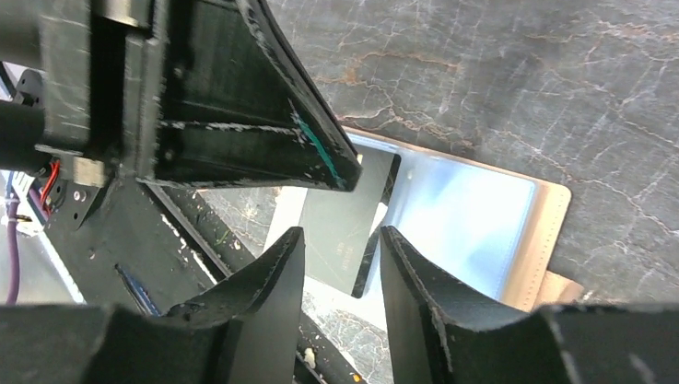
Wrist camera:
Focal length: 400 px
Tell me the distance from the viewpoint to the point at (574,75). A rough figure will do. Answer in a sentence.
That's 192 mm.
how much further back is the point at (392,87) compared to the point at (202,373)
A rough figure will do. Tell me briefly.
Just about 186 mm.
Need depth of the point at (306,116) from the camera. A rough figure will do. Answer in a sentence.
The camera is 145 mm from the point at (306,116).
